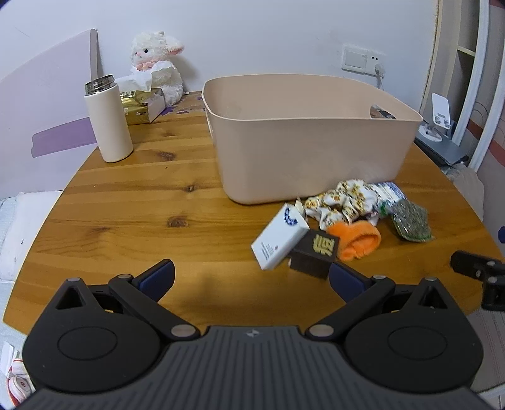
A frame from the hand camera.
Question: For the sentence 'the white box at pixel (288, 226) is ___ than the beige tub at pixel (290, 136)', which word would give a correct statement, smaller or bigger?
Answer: smaller

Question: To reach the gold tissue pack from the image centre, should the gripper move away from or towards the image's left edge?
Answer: towards

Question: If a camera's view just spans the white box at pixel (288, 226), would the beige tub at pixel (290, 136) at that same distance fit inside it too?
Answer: no

